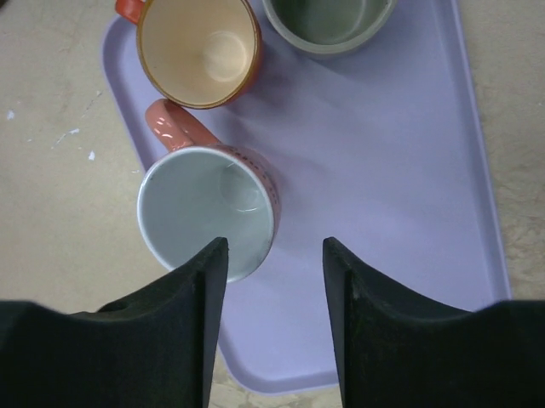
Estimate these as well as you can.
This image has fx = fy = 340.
What's the range from the camera to the lavender tray at (370, 135)?
8.7 inches
Do we move right or left to line up with the lavender tray at (370, 135)?
right
